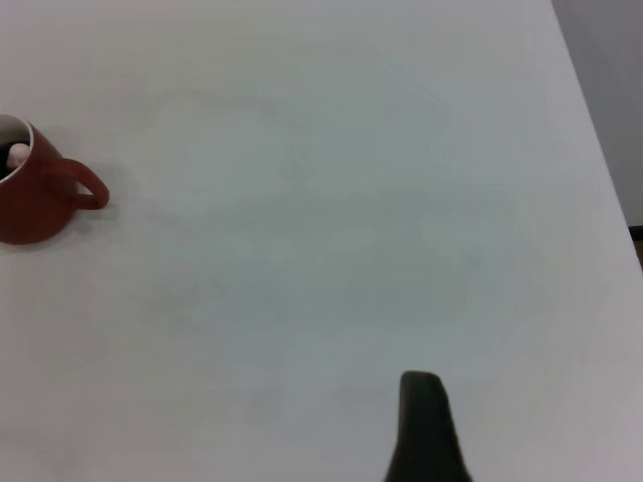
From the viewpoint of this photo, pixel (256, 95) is 0.618 m away.
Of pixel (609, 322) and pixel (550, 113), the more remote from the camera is pixel (550, 113).
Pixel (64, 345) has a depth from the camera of 0.500 m.
